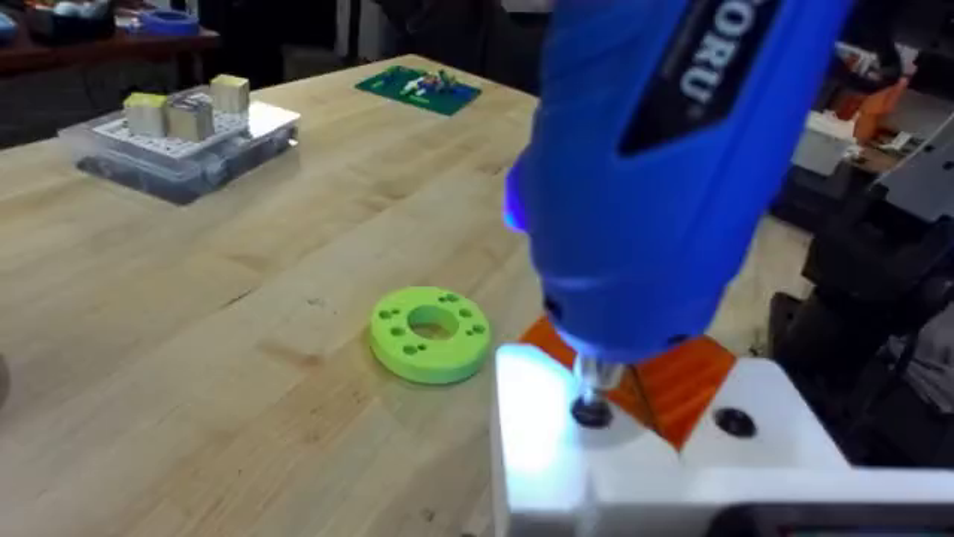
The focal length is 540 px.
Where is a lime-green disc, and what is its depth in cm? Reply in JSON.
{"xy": [428, 322], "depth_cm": 41.8}
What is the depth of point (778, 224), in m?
0.729
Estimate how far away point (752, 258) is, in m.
0.629
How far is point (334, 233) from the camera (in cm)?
50.5
